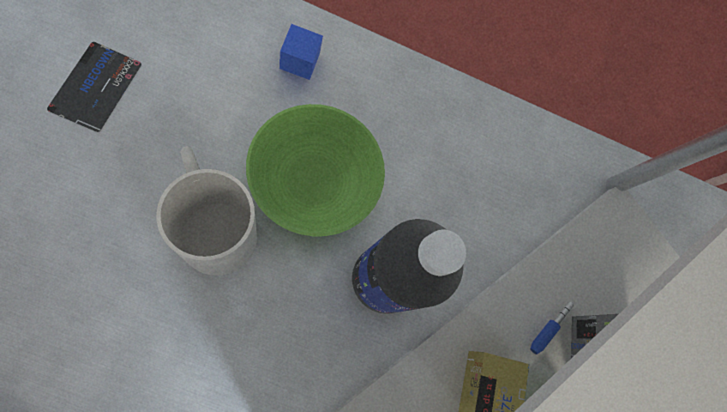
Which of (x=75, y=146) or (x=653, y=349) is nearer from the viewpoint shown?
(x=653, y=349)

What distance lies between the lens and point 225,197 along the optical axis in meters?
0.454

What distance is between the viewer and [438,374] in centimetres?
46.7

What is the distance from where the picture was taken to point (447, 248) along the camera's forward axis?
1.078 ft

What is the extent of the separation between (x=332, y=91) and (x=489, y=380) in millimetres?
334

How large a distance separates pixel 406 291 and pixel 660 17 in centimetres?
192.9

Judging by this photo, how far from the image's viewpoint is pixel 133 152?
0.477 m

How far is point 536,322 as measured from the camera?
499mm

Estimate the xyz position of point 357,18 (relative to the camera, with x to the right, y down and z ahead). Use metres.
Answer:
(-0.020, -0.593, 1.535)

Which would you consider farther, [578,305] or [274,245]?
[578,305]

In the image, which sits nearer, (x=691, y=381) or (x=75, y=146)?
(x=691, y=381)

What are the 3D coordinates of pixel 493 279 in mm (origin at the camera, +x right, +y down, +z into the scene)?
(138, 78, 515)

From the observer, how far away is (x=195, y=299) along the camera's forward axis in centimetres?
45.4

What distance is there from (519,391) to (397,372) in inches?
4.41

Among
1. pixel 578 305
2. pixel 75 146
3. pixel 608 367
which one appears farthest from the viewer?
pixel 578 305

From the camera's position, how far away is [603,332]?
0.782 feet

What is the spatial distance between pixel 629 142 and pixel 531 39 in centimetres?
47.2

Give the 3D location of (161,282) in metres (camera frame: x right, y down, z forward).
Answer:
(-0.188, 0.072, 0.452)

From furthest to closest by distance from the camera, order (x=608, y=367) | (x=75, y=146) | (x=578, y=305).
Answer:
(x=578, y=305)
(x=75, y=146)
(x=608, y=367)

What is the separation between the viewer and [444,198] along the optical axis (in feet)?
1.731

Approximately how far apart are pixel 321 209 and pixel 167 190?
161mm

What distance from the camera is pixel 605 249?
53.5 cm

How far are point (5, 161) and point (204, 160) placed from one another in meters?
0.178
